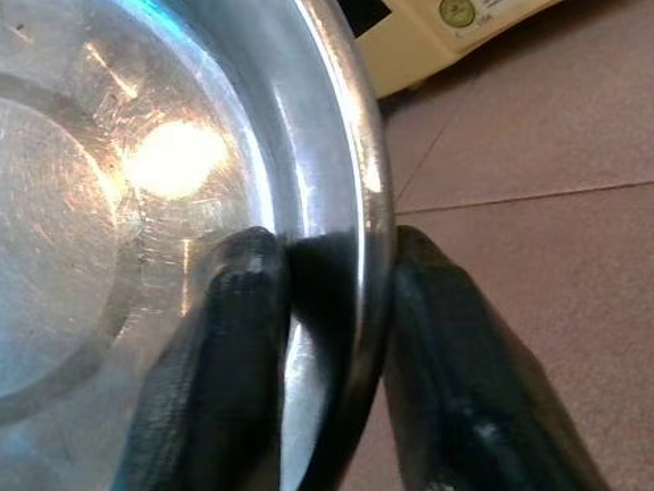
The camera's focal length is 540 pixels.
Straight-line distance, the bowl @ (15, 208) to pixel (501, 68): 258 mm.
Pixel (420, 144) appears at a camera distance of 307 mm.
Pixel (89, 56) and pixel (158, 293) are 54 mm apart.
The additional distance from the camera to pixel (501, 68), beyond the bowl @ (15, 208), is 178 mm.
In camera coordinates, pixel (158, 293) has a depth of 112 mm.
